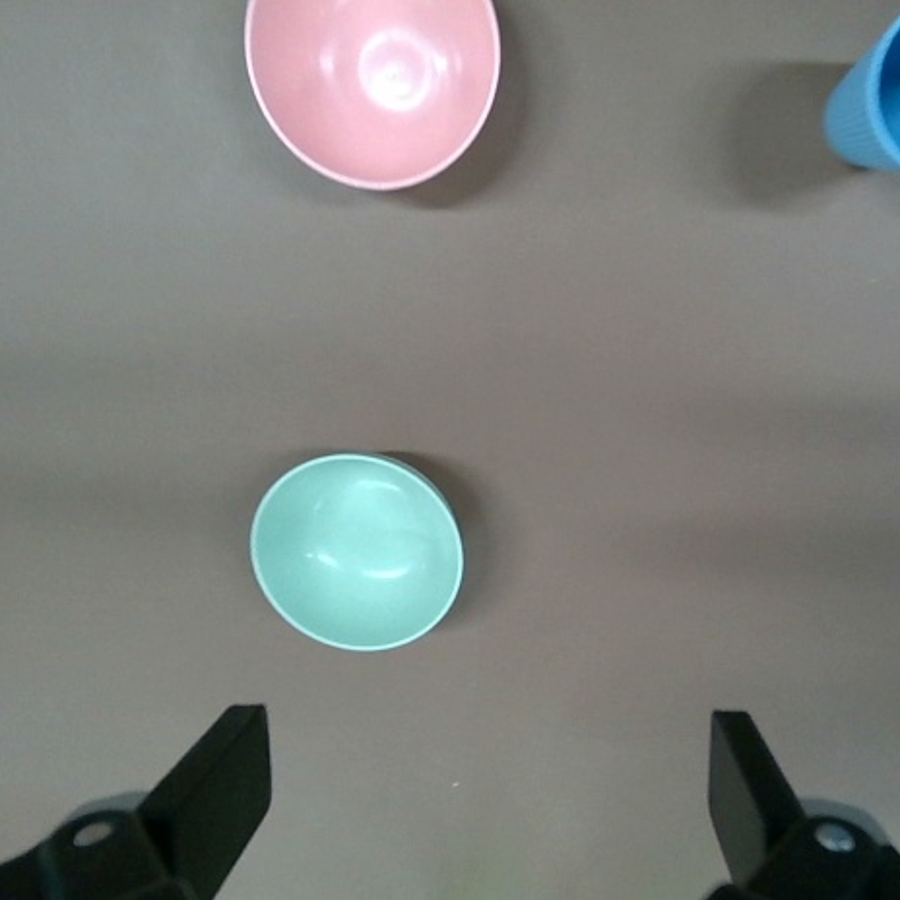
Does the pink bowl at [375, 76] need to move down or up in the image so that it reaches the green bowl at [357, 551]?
Down

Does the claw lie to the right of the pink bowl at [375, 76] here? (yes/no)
Yes

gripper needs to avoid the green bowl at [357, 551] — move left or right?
Right

